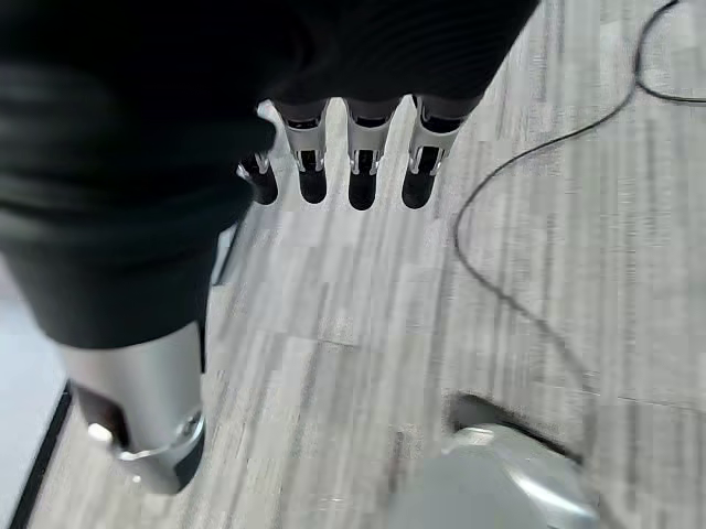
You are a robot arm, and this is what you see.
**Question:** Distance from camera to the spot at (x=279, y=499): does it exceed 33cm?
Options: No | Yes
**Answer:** Yes

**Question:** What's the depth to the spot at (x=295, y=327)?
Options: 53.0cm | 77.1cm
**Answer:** 77.1cm

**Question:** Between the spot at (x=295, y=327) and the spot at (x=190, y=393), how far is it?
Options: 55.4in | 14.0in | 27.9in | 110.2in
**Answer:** 27.9in

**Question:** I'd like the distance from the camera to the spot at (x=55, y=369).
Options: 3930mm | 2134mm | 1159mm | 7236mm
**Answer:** 1159mm

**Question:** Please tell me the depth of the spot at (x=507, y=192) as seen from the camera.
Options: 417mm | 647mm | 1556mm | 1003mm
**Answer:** 647mm

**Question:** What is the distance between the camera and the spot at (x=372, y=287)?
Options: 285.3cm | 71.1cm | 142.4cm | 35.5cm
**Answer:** 71.1cm

